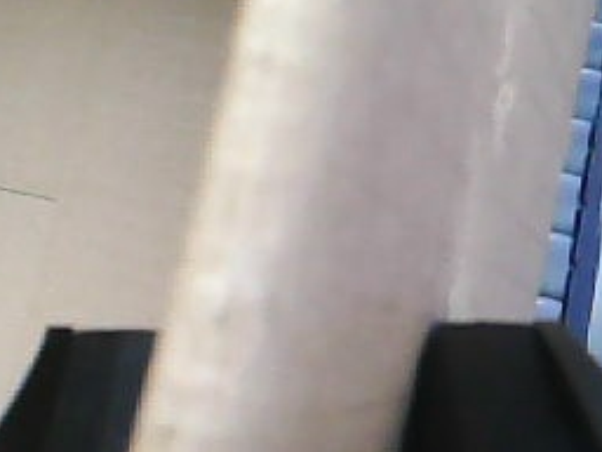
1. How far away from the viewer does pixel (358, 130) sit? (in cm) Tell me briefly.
Close to 8.4 centimeters.
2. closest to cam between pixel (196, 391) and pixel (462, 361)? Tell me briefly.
That's pixel (196, 391).
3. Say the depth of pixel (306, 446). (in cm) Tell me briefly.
It's 8.0 centimeters away.
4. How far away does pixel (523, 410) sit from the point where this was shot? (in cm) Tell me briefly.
Close to 9.9 centimeters.
